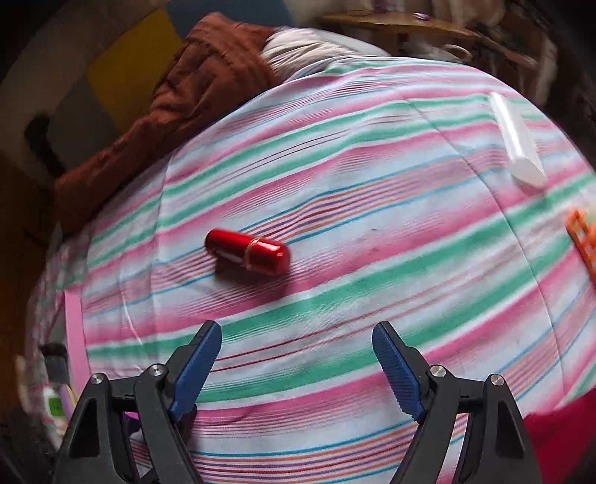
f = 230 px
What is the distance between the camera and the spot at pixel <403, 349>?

roughly 3 inches

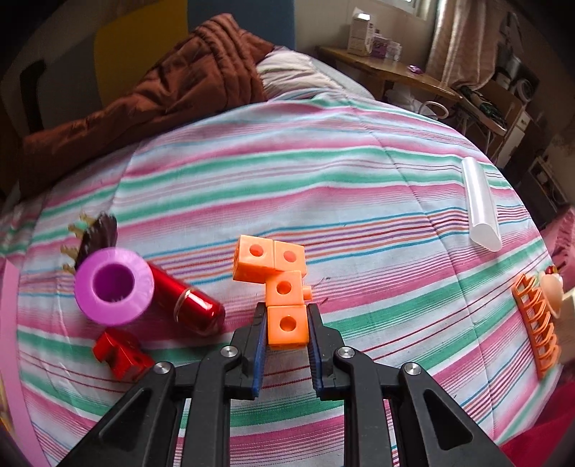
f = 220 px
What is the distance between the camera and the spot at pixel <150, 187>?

roughly 8 inches

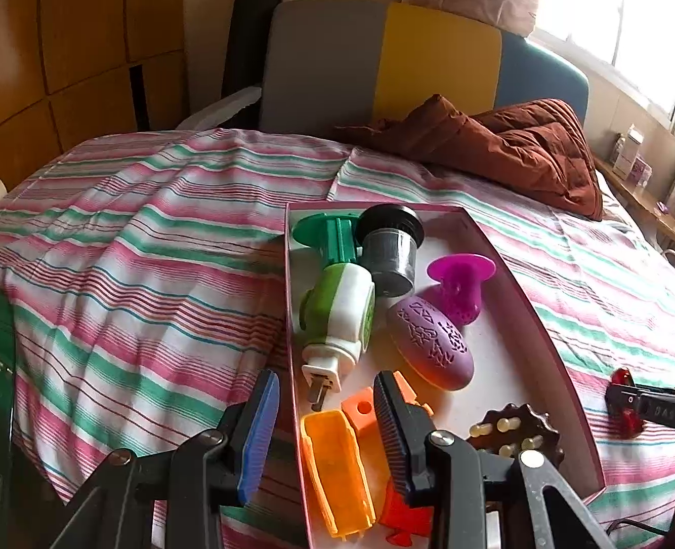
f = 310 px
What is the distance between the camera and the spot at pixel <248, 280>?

roughly 10 inches

